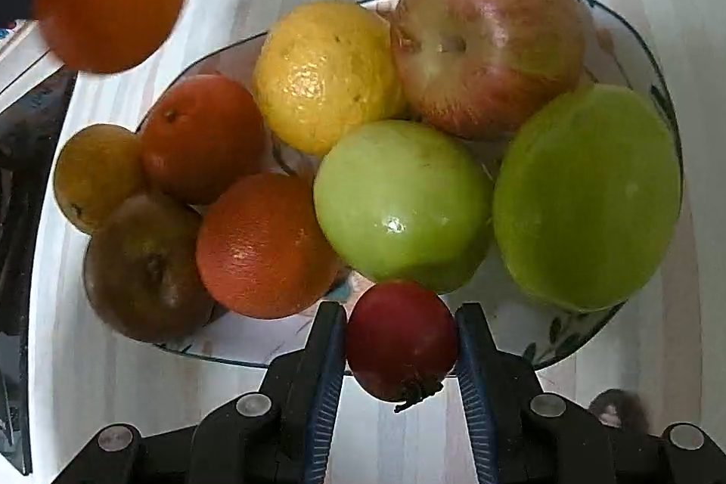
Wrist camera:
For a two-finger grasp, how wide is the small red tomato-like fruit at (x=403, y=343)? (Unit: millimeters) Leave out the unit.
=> 28
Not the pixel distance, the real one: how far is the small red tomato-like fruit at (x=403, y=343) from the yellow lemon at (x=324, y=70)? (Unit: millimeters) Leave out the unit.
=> 92
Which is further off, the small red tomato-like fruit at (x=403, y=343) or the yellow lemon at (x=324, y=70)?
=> yellow lemon
